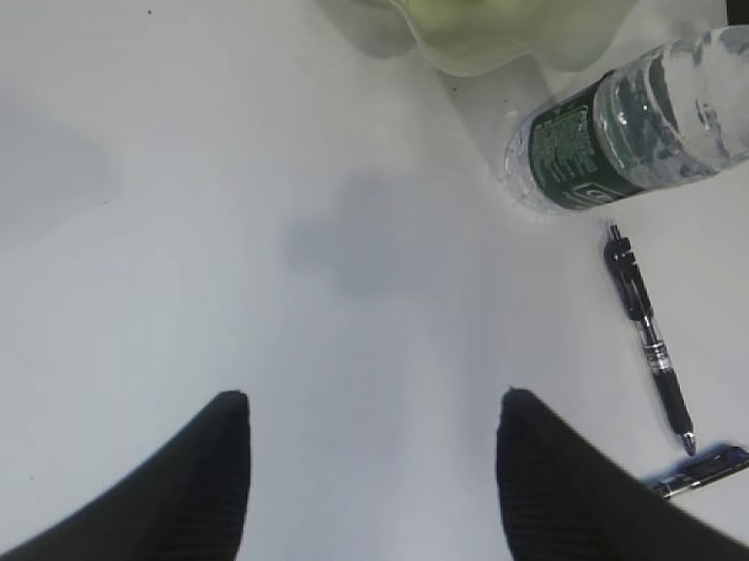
Query: Rotate the picture 90 degrees clockwise: which edge, top or bottom, is the bottle seen at (668, 119) now closer to?
Result: bottom
Query: Is the strip of image to the left of the bottle seen at (668, 119) narrower than the strip to its right?
Result: no
